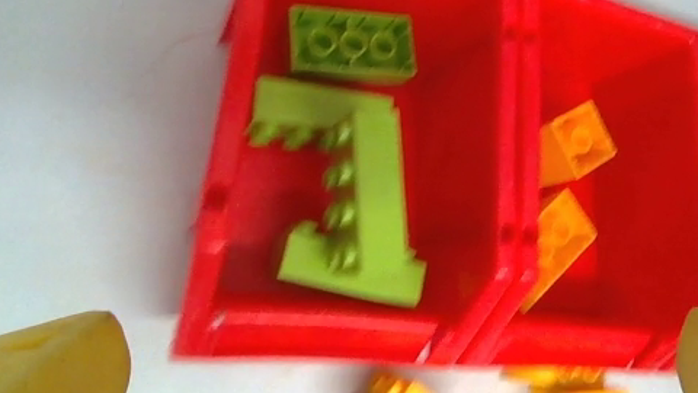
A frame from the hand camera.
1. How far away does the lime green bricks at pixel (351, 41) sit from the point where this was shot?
About 28.7 cm.
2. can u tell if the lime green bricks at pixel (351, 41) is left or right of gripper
Left.
